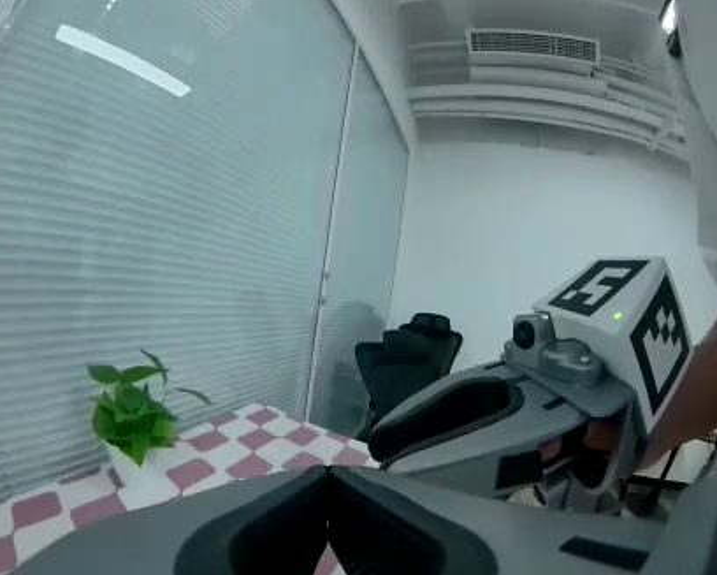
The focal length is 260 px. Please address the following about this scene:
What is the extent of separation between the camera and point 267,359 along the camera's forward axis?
2.641ft

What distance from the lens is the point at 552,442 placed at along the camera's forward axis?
10.2 centimetres

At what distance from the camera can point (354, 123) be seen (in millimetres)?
1232

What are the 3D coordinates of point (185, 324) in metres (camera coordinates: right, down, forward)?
(-0.391, 0.073, 0.520)

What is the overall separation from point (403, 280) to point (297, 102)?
1589mm

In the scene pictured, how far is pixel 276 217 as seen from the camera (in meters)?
0.794

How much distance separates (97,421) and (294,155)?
887mm

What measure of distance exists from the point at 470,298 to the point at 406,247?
2.143 feet

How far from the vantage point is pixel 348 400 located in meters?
1.518

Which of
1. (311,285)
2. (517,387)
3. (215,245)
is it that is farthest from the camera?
(311,285)

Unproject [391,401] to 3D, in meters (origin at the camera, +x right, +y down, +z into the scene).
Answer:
(0.167, 0.544, 1.195)

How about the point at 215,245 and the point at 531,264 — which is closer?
the point at 215,245

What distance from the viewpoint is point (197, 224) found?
53.8 centimetres

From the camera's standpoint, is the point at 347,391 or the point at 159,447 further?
the point at 347,391

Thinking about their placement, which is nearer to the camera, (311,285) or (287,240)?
(287,240)

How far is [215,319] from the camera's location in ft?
1.975

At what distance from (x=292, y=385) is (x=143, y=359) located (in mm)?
618

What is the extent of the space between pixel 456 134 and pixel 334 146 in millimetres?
1770

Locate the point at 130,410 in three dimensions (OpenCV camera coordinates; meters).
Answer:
(-0.353, 0.180, 0.292)

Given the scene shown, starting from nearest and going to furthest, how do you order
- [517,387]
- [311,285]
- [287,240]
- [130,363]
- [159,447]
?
1. [517,387]
2. [159,447]
3. [130,363]
4. [287,240]
5. [311,285]

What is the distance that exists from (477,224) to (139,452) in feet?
7.852

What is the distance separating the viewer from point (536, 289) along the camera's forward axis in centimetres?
193.8

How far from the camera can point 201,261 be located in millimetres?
555
